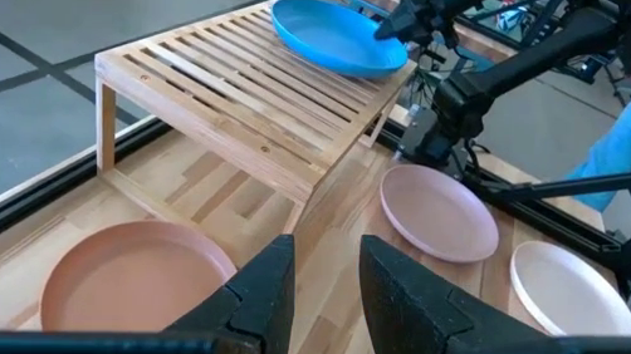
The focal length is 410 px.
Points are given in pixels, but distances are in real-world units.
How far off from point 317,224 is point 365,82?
0.20 m

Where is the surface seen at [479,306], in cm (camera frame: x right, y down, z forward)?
(2.7, 2.2, 6.9)

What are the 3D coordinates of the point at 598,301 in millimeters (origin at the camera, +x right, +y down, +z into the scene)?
(434, 192, 637)

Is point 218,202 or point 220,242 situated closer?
point 220,242

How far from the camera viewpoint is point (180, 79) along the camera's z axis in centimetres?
40.4

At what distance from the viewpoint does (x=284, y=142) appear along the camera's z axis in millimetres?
384

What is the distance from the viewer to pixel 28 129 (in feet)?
5.22

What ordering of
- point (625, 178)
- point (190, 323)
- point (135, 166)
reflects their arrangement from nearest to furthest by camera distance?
point (190, 323)
point (135, 166)
point (625, 178)

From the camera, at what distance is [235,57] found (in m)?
0.48

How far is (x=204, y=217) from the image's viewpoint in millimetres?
502

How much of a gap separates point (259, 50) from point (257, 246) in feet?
0.80

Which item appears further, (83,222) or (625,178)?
(625,178)

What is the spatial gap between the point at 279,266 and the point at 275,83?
1.312ft

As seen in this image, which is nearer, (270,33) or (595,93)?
(270,33)

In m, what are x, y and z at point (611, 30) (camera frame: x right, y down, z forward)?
(0.456, -0.226, 0.649)

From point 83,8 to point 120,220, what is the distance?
8.549 ft

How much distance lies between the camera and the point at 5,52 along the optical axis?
1.91m

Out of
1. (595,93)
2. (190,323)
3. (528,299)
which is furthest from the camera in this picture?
(595,93)

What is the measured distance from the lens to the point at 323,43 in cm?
58.5

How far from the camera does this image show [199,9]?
2.98m

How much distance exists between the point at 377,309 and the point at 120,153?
0.51m

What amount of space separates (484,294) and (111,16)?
270.9 cm

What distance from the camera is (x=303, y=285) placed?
0.48m
